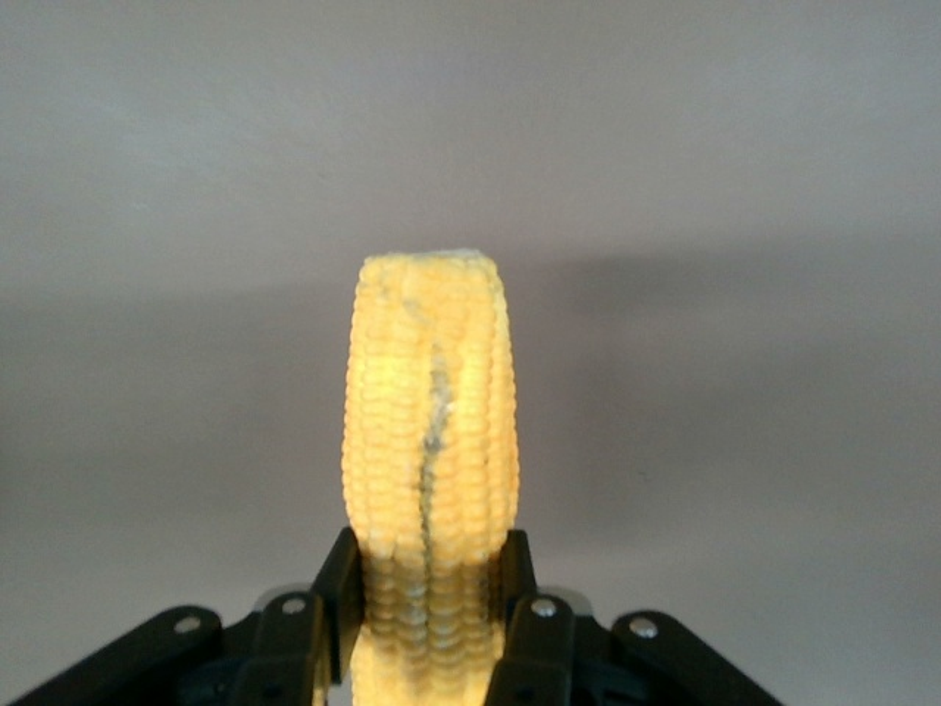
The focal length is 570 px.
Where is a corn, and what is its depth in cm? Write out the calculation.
Pixel: (430, 437)
Edge pixels: (343, 478), (518, 478)
Size in the image = 518 - 343 = 175 px
Real size ≈ 4.7 cm
Depth = focal length * real size / size in the image = 570 * 4.7 / 175 = 15.3 cm
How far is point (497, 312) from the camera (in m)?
0.152
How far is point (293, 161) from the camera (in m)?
0.262
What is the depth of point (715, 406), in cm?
30.5
